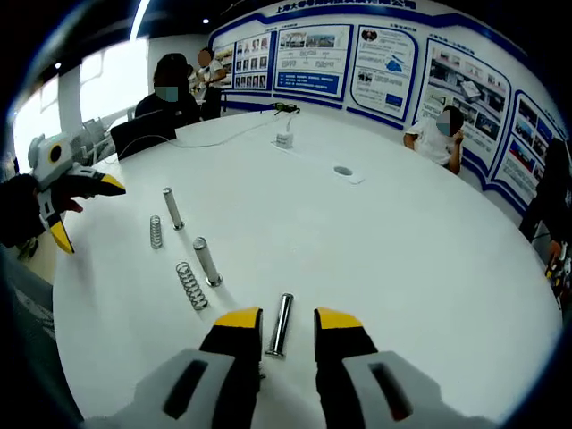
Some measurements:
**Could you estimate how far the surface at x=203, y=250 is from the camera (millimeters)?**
Looks like 132 mm.

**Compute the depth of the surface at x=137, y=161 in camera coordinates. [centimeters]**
About 38.8 cm.

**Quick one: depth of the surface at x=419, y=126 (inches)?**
Somewhere near 45.9 in.

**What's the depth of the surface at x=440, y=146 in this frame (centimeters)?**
I'd say 107.3 cm.

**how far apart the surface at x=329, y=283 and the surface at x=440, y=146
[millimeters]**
The distance is about 1628 mm.

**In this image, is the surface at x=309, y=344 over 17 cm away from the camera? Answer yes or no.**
no

